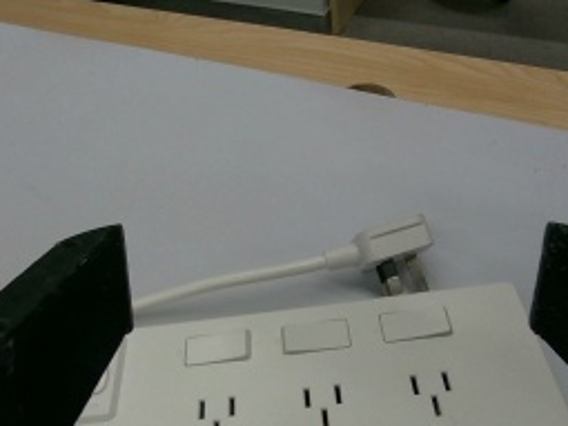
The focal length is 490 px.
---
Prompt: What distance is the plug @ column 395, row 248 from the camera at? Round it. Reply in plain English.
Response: The depth is 23 centimeters.

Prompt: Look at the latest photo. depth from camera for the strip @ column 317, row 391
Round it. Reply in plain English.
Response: I'd estimate 20 centimeters.

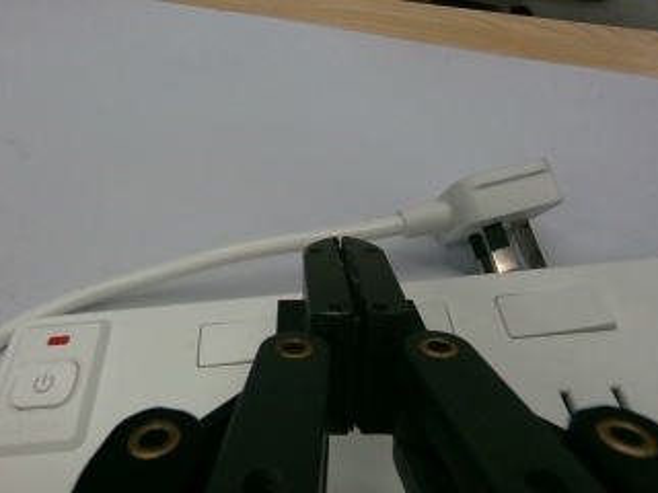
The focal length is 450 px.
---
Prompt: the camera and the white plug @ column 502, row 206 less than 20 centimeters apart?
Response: yes

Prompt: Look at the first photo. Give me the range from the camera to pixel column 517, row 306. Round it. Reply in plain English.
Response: Around 21 centimeters.

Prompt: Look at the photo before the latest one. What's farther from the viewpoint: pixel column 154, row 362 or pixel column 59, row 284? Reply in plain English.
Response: Pixel column 154, row 362, I'd say.

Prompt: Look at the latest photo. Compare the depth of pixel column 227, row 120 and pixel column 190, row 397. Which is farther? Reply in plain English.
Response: That would be pixel column 227, row 120.

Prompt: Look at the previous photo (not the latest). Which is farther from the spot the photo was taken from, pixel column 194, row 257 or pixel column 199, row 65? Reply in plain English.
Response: The more distant is pixel column 199, row 65.

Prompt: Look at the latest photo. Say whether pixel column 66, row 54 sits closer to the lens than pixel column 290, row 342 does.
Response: no

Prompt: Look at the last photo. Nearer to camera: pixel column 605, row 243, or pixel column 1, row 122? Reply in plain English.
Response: Going with pixel column 605, row 243.

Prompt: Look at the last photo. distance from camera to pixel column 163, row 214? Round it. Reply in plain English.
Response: Somewhere near 20 centimeters.

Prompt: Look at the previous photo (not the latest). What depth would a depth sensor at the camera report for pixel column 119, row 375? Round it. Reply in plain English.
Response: About 21 centimeters.

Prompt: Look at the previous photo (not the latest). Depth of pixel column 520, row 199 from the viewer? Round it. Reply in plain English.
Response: That's 28 centimeters.

